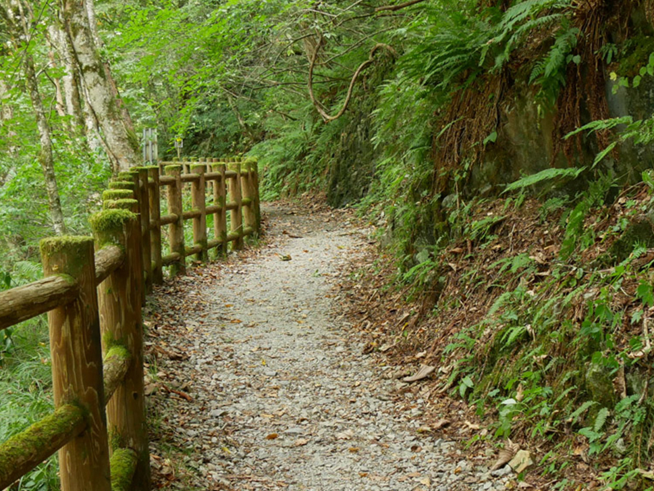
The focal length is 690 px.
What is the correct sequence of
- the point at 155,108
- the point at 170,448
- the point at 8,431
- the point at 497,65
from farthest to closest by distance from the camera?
the point at 155,108 > the point at 497,65 > the point at 170,448 > the point at 8,431

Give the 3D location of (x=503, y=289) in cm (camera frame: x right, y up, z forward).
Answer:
(150, -37, 582)

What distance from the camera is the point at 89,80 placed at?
10377 mm

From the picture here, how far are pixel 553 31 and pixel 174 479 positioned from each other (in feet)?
15.7

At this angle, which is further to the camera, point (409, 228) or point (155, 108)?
point (155, 108)

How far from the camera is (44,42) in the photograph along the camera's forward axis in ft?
39.1

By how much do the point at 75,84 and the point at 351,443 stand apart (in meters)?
10.4

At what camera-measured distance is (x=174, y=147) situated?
25.7m

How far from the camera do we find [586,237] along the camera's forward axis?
5107 mm

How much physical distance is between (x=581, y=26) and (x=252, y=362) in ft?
14.2

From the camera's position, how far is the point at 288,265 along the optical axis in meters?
11.4

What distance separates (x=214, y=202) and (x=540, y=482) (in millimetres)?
8870

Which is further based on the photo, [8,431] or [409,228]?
[409,228]

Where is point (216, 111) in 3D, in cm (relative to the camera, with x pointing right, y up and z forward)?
(-372, 456, 2315)

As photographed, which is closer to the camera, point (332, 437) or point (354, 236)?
point (332, 437)

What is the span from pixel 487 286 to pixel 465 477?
202 centimetres

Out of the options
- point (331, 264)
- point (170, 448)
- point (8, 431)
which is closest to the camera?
point (8, 431)

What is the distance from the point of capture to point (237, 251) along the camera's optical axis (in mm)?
12707

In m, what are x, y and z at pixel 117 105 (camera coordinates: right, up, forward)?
(-3.29, 2.19, 10.72)

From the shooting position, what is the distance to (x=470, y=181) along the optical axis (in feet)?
23.3

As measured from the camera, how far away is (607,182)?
5.27 meters

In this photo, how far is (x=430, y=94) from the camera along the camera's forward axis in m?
7.26

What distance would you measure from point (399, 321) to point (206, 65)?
8752 millimetres
